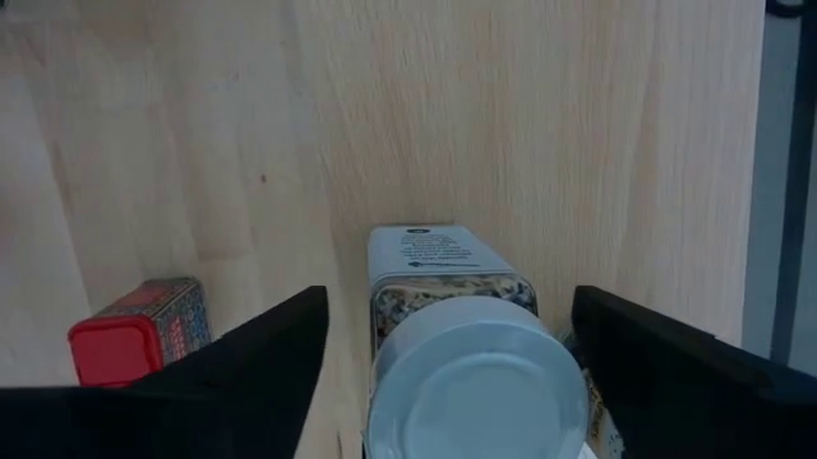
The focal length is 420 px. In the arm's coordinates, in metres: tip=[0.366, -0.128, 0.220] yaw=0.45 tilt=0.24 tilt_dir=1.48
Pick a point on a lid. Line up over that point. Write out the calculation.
Lid: at (480, 397)
Where the gripper would land: (453, 302)
Gap right in the picture ≈ -0.001 m
Gap up in the picture ≈ -0.007 m
Picture right, in the arm's axes = (cos(yaw), sin(yaw)) = (cos(0.45), sin(0.45)) = (0.900, 0.435)
Picture up, in the arm's axes = (-sin(yaw), cos(yaw)) = (-0.435, 0.900)
Move = gap right × picture right + gap up × picture up = -0.001 × (0.900, 0.435) + (-0.007) × (-0.435, 0.900) = (0.002, -0.007) m
Target = tip + move = (0.366, -0.128) + (0.002, -0.007) = (0.368, -0.135) m
Distance to move = √(0.002² + (-0.007)²) = 0.007 m
Lined up to begin with (within 0.02 m)? 0.007 < 0.02, so yes
